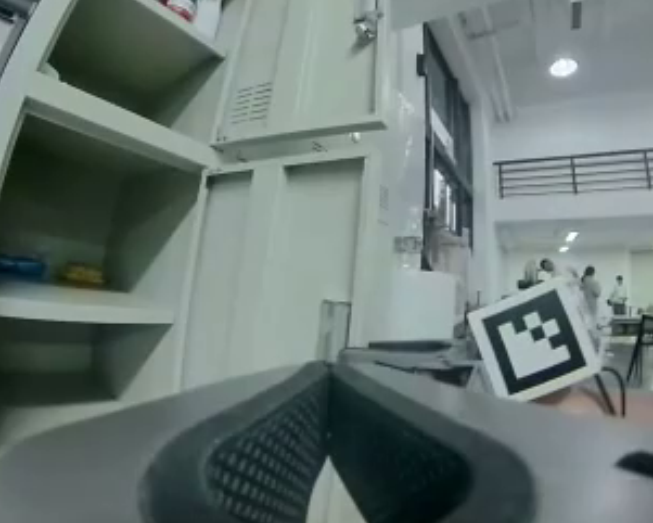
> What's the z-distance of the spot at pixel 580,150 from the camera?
5023 millimeters.
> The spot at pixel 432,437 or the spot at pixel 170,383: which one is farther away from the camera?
The spot at pixel 170,383.
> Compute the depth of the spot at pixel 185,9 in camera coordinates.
452 millimeters.
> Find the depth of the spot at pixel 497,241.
6125 millimeters.
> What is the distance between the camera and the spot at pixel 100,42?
438 millimeters.
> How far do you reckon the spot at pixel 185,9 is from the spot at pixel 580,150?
6968 millimeters.
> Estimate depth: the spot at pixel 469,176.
5403 millimeters.
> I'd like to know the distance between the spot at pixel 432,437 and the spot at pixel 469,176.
6083 millimeters.
